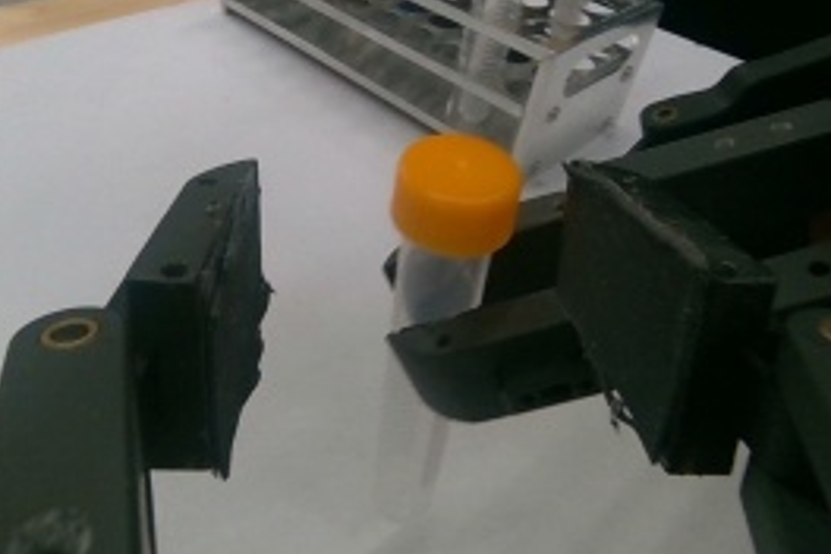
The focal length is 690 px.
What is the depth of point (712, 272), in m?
0.068
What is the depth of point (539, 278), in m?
0.152
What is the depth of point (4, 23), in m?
0.465
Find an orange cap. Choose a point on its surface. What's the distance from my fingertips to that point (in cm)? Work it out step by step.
Where the fingertips would meet: pixel (403, 216), depth ≈ 11.2 cm
Orange cap: pixel (461, 180), depth ≈ 11.2 cm
Forward = object depth − fingertip depth = 11.2 − 11.2 = 0.0 cm
Right of the fingertips ≈ 1.0 cm
Down from the fingertips ≈ -0.6 cm
Straight-line distance = √(forward² + right² + down²) = √(0.0² + 1.0² + (-0.6)²) = 1.2 cm
